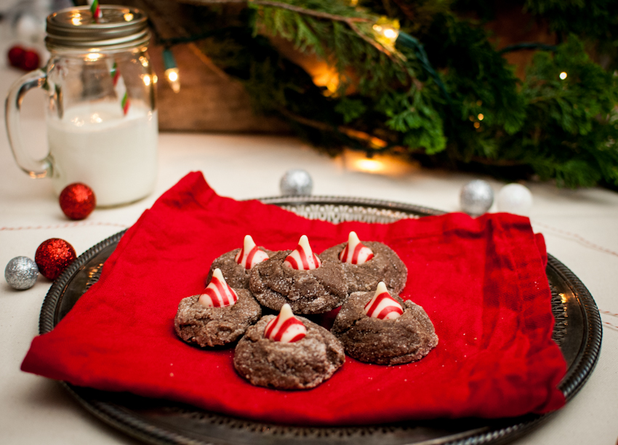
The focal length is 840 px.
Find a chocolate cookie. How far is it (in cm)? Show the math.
Pixel: (288, 357)
Edge pixels: (234, 358), (344, 357)
Apparent span = √((344 − 234)² + (358 − 357)²) = 110 px
Real span ≈ 5.8 cm
Distance from the camera = focal length × real span ÷ apparent span = 840 × 5.8 ÷ 110 = 44.3 cm
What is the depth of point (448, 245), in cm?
55.4
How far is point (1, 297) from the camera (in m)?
0.524
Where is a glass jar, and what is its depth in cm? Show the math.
Pixel: (94, 105)
Edge pixels: (86, 6), (97, 204)
Apparent span = √((97 − 86)² + (204 − 6)²) = 198 px
Real span ≈ 14.6 cm
Distance from the camera = focal length × real span ÷ apparent span = 840 × 14.6 ÷ 198 = 61.9 cm
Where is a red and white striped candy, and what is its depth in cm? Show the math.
Pixel: (285, 327)
Edge pixels: (264, 329), (304, 325)
Apparent span = √((304 − 264)² + (329 − 325)²) = 40 px
Real span ≈ 2.1 cm
Distance from the camera = focal length × real span ÷ apparent span = 840 × 2.1 ÷ 40 = 44.1 cm
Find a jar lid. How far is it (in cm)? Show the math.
Pixel: (97, 30)
Edge pixels: (47, 30), (147, 27)
Apparent span = √((147 − 47)² + (30 − 27)²) = 100 px
Real span ≈ 7.1 cm
Distance from the camera = focal length × real span ÷ apparent span = 840 × 7.1 ÷ 100 = 59.6 cm
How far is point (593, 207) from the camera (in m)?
0.689
